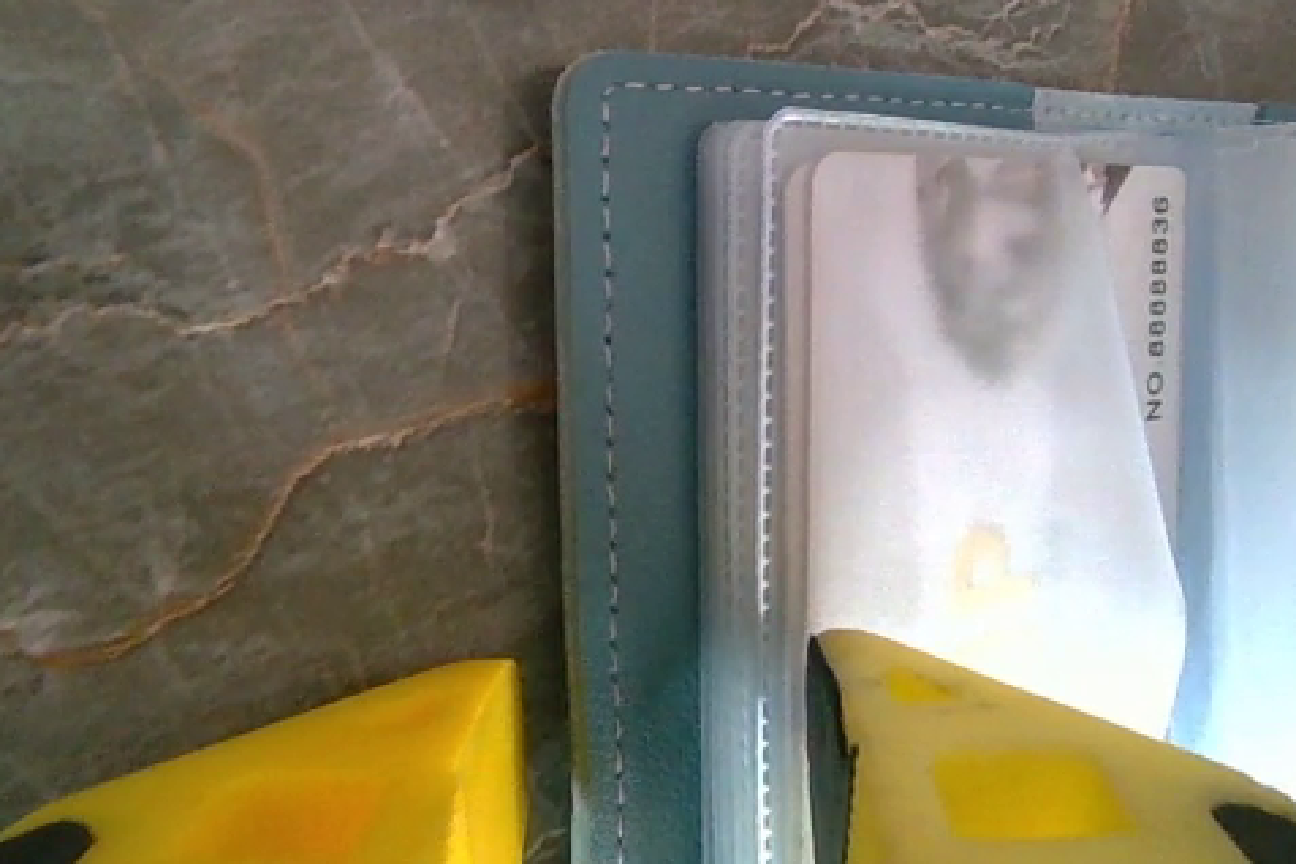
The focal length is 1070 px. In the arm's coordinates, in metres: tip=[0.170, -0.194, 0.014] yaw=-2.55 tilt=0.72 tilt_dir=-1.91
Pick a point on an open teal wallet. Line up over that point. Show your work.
Open teal wallet: pixel (626, 460)
Going straight down, the gripper lands at: (674, 691)
Gap right in the picture ≈ -0.004 m
Gap up in the picture ≈ 0.021 m
Picture right, in the arm's axes = (cos(yaw), sin(yaw)) = (cos(-2.55), sin(-2.55)) = (-0.830, -0.558)
Picture up, in the arm's axes = (-sin(yaw), cos(yaw)) = (0.558, -0.830)
Move = gap right × picture right + gap up × picture up = -0.004 × (-0.830, -0.558) + 0.021 × (0.558, -0.830) = (0.015, -0.015) m
New position = tip + move = (0.170, -0.194) + (0.015, -0.015) = (0.185, -0.209) m
Length of the move = √(0.015² + (-0.015)²) = 0.021 m
Lined up already (within 0.02 m)? 0.021 ≥ 0.02, so no
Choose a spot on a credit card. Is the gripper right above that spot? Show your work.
Credit card: pixel (1001, 430)
Going straight down, the gripper lands at: (674, 691)
Gap right in the picture ≈ 0.033 m
Gap up in the picture ≈ 0.021 m
Picture right, in the arm's axes = (cos(yaw), sin(yaw)) = (cos(-2.55), sin(-2.55)) = (-0.830, -0.558)
Picture up, in the arm's axes = (-sin(yaw), cos(yaw)) = (0.558, -0.830)
Move = gap right × picture right + gap up × picture up = 0.033 × (-0.830, -0.558) + 0.021 × (0.558, -0.830) = (-0.016, -0.036) m
New position = tip + move = (0.170, -0.194) + (-0.016, -0.036) = (0.154, -0.230) m
Length of the move = √((-0.016)² + (-0.036)²) = 0.039 m
Lined up (within 0.02 m)? 0.039 ≥ 0.02, so no
